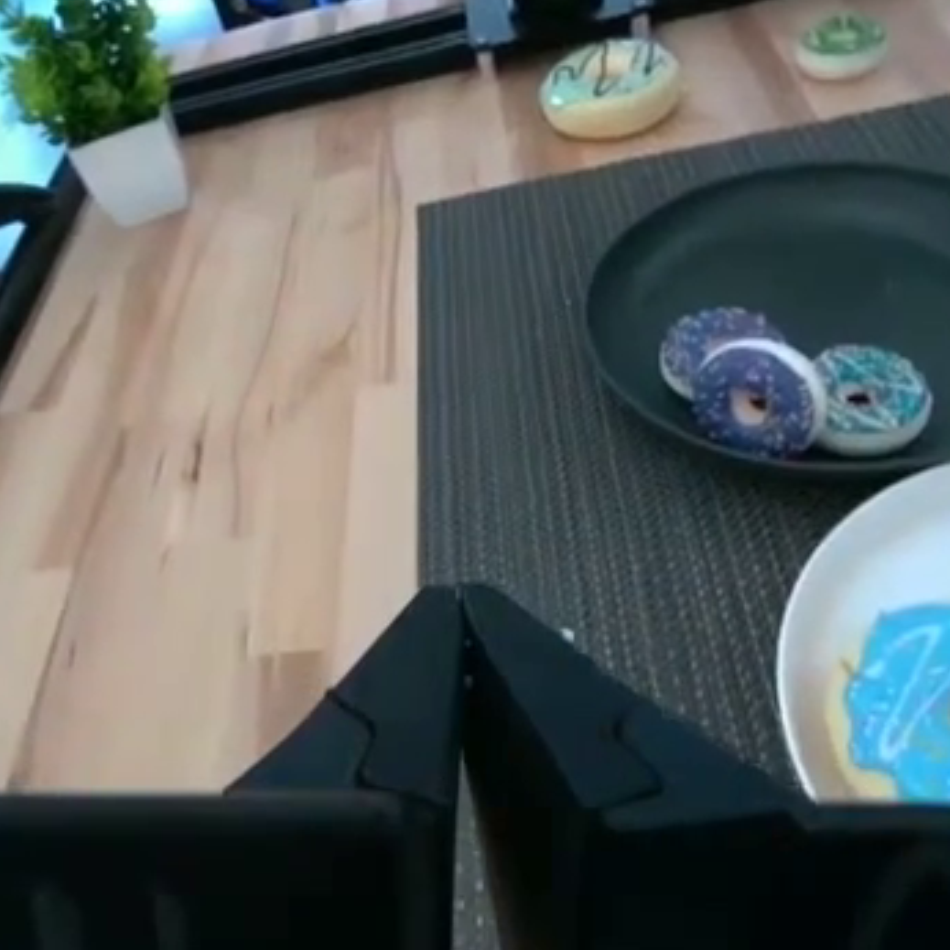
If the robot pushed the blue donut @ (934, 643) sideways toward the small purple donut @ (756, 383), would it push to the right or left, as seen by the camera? Left.
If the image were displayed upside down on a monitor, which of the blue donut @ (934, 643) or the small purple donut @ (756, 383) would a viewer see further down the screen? The small purple donut.
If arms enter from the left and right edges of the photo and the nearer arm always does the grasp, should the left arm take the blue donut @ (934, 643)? No.
